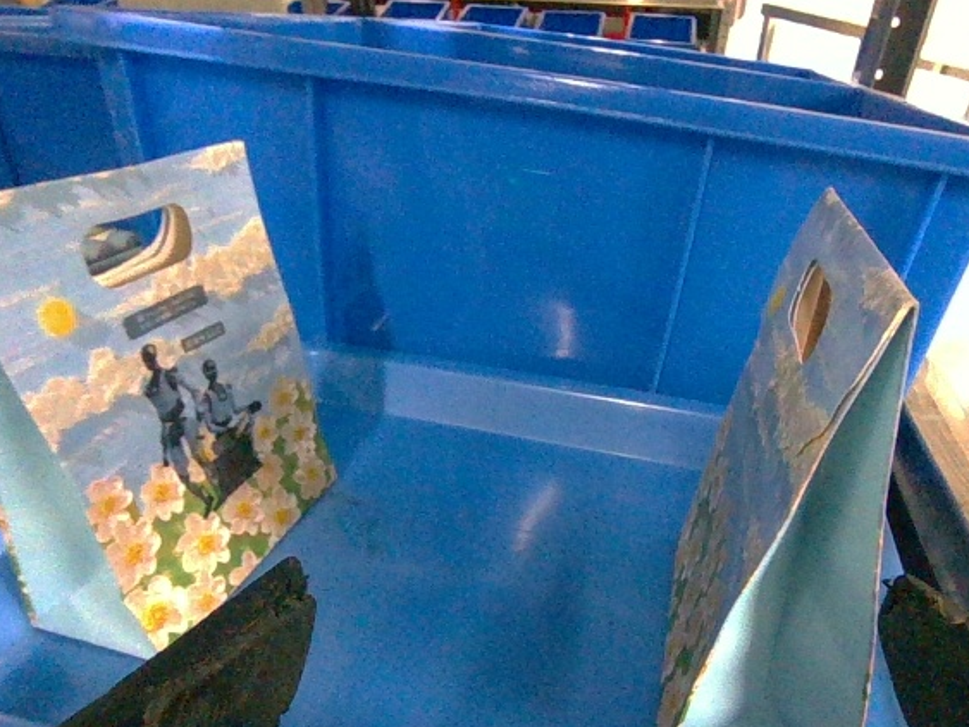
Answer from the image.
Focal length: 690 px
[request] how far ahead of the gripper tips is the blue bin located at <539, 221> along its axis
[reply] Estimated 264 millimeters.
